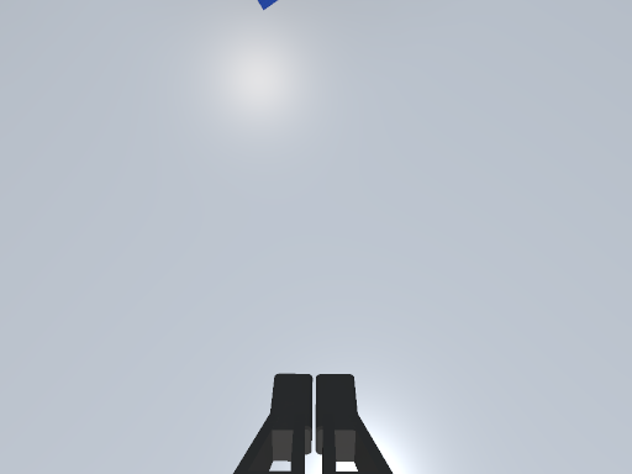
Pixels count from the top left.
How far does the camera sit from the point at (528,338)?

Somewhere near 191 mm.

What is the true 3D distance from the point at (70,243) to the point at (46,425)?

74 mm

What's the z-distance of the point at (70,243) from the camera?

Roughly 185 mm from the viewpoint.

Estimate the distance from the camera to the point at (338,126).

Its depth is about 175 mm.

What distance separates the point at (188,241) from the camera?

It's about 184 mm away.

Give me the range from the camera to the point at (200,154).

177 mm or so.

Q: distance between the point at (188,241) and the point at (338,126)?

Around 66 mm, point to point.

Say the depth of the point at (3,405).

It's roughly 200 mm from the lens.

